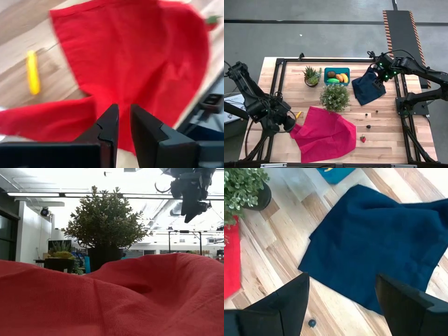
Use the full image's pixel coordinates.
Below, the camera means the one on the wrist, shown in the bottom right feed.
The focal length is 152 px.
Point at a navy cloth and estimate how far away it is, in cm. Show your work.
Pixel: (382, 247)
Endpoints: (337, 202), (436, 265)
Size in the image = √((436 − 337)² + (265 − 202)²) = 117 px
True size ≈ 20.5 cm
Depth = focal length × true size / size in the image = 152 × 20.5 / 117 = 26.6 cm
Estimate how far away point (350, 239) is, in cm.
27.8
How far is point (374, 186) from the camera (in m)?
0.284
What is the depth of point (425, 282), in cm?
26.0
